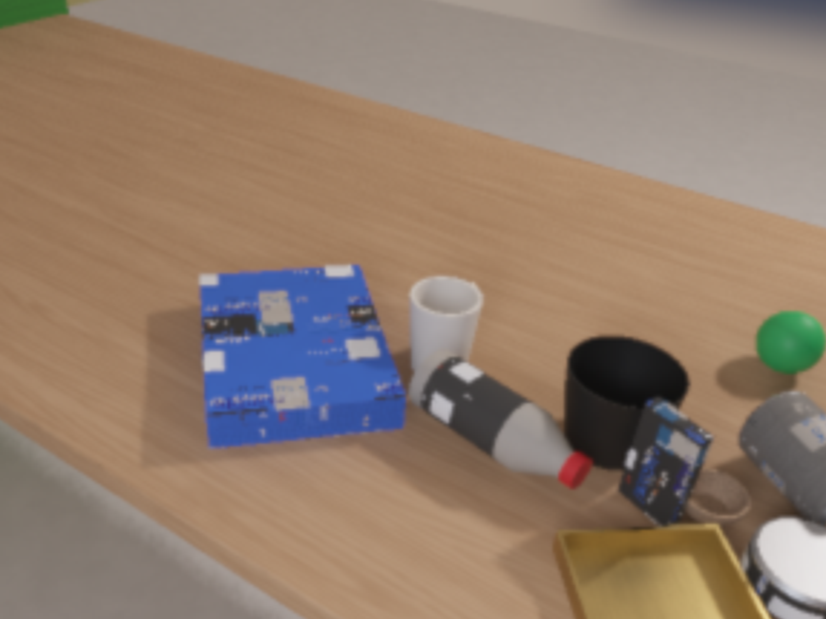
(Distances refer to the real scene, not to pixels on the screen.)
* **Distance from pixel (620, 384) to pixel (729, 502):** 144 mm
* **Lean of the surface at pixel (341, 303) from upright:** 90°
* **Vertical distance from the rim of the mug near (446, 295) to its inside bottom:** 83 mm
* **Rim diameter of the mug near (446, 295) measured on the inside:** 63 mm
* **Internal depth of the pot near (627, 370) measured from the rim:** 76 mm
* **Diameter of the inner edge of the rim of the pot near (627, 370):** 103 mm
